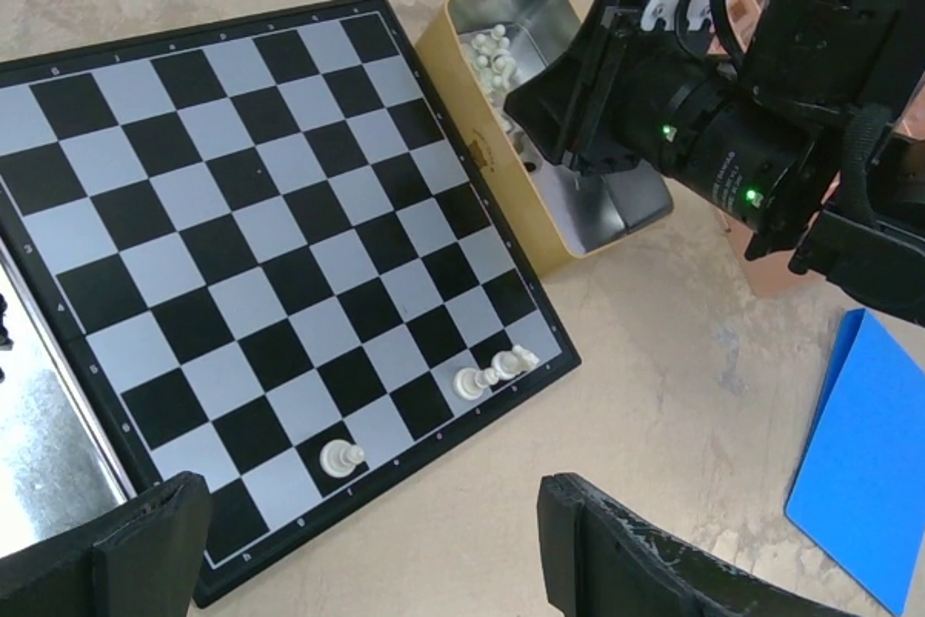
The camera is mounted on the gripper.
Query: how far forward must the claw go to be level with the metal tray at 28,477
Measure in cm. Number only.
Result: 8.8
